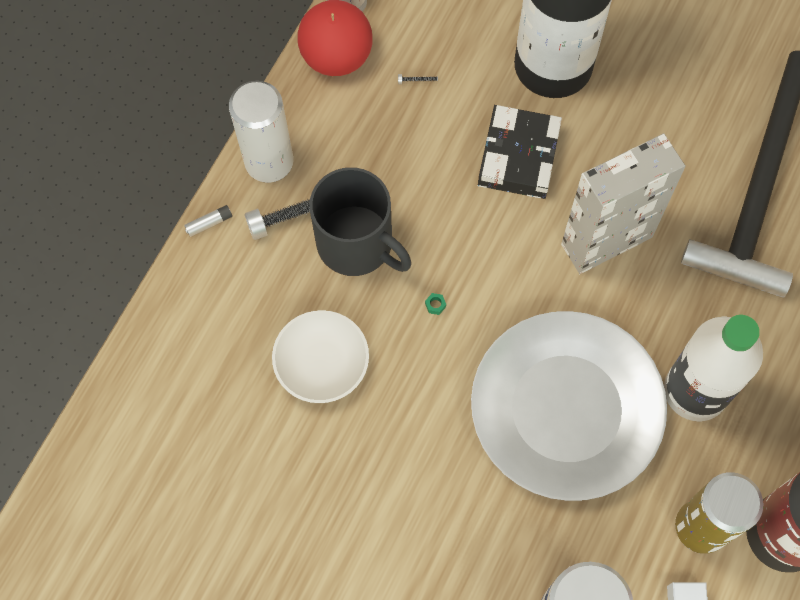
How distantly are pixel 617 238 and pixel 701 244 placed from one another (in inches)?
3.90

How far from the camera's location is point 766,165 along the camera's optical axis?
1.35 meters

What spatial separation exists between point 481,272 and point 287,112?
0.28 m

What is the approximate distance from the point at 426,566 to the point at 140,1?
134.4 centimetres

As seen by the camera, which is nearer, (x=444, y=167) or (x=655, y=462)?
(x=655, y=462)

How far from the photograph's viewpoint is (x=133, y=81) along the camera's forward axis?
7.142 ft

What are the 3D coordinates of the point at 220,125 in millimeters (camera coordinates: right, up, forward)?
(-300, 292, 2148)

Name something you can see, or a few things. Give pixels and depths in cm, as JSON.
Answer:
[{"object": "nut", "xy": [433, 298], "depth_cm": 132.7}, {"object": "plate", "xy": [569, 405], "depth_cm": 129.0}]

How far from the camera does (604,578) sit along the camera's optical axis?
1.13 m

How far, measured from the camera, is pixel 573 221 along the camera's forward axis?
1.28 metres

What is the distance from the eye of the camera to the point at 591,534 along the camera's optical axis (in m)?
1.25

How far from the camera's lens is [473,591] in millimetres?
1233

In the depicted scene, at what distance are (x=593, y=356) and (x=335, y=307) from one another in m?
0.27

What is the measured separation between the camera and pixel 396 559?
1244 millimetres

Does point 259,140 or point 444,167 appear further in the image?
point 444,167

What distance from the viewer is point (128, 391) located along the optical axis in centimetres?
130.3

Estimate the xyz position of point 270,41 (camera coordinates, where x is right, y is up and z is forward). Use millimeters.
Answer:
(-222, 443, 2201)
